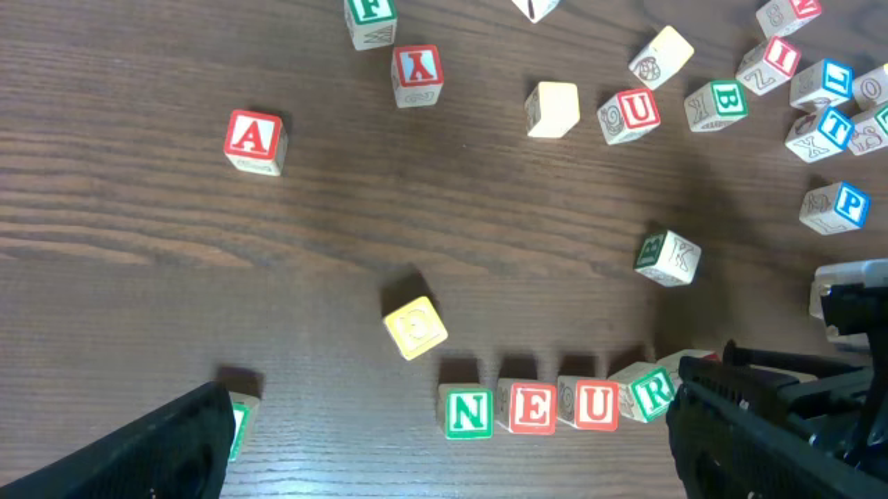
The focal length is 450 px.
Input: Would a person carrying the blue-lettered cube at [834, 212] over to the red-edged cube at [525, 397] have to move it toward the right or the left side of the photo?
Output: left
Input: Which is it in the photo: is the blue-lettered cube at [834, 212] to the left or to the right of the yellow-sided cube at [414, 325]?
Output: right
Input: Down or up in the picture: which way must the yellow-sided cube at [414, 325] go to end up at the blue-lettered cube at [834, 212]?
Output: up
